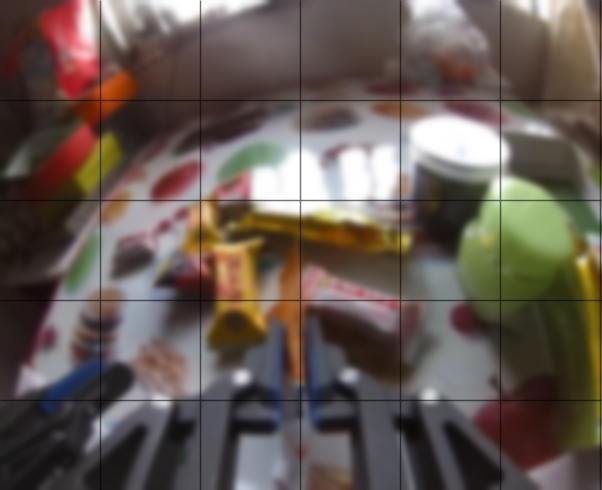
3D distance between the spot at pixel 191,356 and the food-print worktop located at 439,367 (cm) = 14.9
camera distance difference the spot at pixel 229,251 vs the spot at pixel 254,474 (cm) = 7.4
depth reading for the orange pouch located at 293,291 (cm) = 12.4
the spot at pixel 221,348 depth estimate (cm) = 14.4
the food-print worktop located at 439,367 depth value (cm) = 11.0
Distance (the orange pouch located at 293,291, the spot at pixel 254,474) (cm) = 10.1
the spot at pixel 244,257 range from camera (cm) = 16.3
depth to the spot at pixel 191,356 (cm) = 14.8
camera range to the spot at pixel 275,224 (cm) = 18.6
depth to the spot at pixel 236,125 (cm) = 37.8
